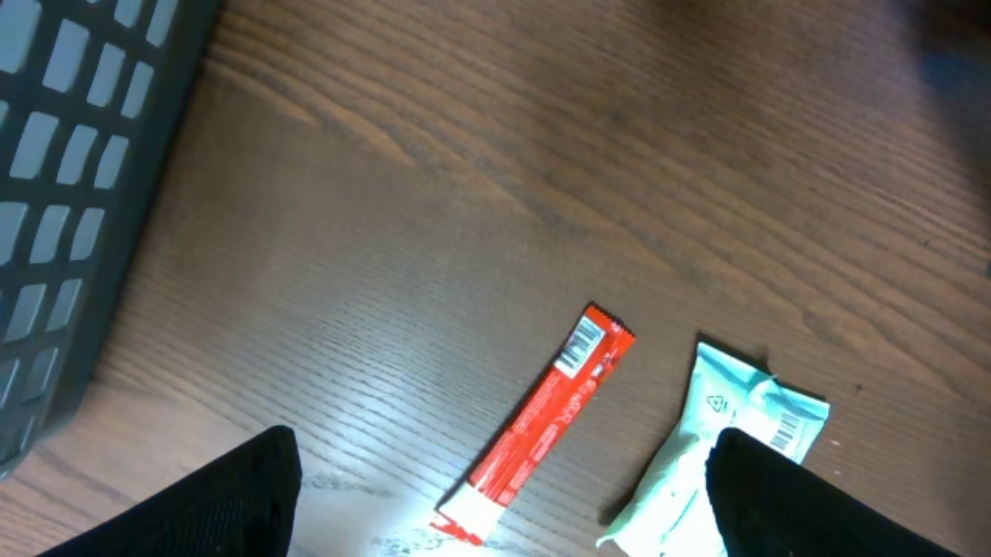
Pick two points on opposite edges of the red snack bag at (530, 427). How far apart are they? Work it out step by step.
Real size ≈ 2.7 cm
Edges: (515, 416), (553, 444)
Size in the image = √((553 - 515)² + (444 - 416)²) = 47 px
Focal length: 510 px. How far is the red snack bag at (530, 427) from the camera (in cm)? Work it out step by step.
Distance = focal length × real size / size in the image = 510 × 2.7 / 47 = 29.3 cm
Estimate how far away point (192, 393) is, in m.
0.294
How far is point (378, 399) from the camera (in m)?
0.294
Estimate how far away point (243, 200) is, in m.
0.289
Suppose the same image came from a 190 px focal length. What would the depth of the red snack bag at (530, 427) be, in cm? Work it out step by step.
Distance = focal length × real size / size in the image = 190 × 2.7 / 47 = 10.9 cm
